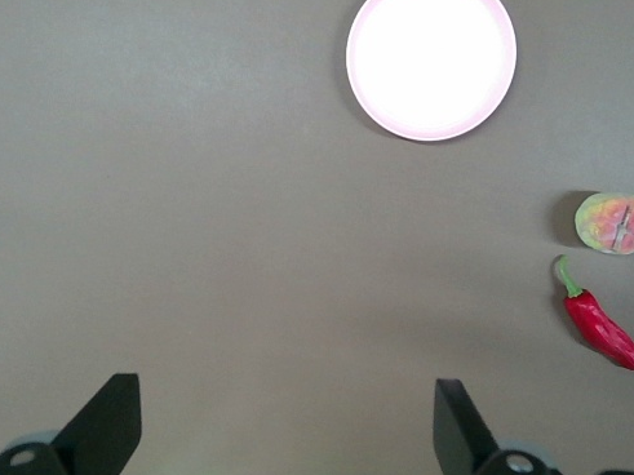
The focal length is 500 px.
- If I'm looking through this camera, how far away is point (394, 115)?
- About 60.4 cm.
- Compute the depth of point (362, 280) in camera coordinates.
- About 65.3 cm.
- Check if point (93, 333) is closer to camera than point (586, 32). (yes/no)
- No.
- Compute the norm of the vector from point (298, 355) to point (159, 124).
- About 35.3 cm.
- I'd like the distance from the camera to point (159, 124).
- About 63.4 cm.
- Where along the depth axis is point (298, 355), counting from the camera?
- About 67.6 cm.
